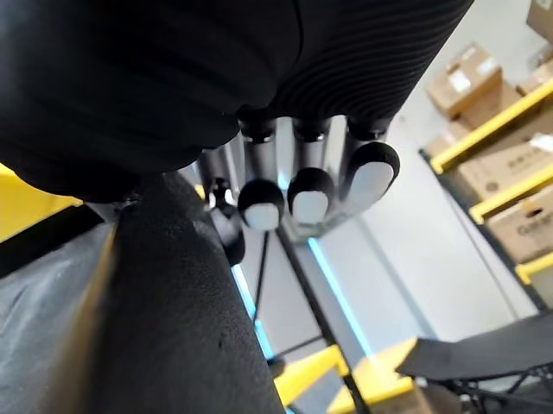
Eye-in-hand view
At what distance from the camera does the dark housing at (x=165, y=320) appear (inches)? About 2.2 in.
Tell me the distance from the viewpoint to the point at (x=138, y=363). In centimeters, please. Its depth is about 5.4 cm.
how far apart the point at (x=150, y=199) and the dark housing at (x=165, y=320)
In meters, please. Close to 0.039 m.
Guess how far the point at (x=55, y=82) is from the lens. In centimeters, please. It's roughly 4.4 cm from the lens.
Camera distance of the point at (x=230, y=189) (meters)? Approximately 0.122 m.
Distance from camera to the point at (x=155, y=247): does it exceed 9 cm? nope
